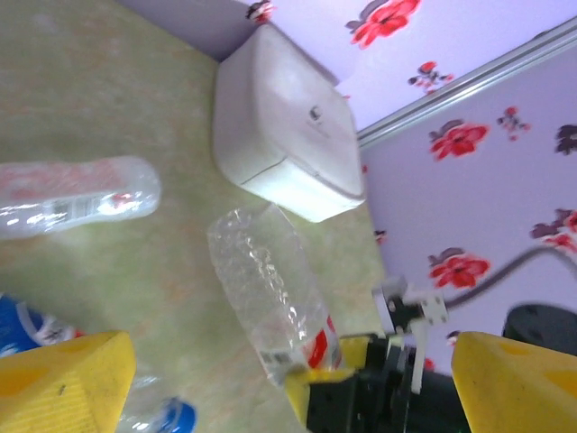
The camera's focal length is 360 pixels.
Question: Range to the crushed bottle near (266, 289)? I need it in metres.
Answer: 0.269 m

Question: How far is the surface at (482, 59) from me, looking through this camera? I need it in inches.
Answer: 27.3 in

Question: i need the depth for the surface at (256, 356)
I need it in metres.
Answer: 0.417 m

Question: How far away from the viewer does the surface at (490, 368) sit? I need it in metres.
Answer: 0.073 m

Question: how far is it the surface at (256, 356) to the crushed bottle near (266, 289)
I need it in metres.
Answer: 0.186 m

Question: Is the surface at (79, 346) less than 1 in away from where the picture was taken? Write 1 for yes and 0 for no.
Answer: 0

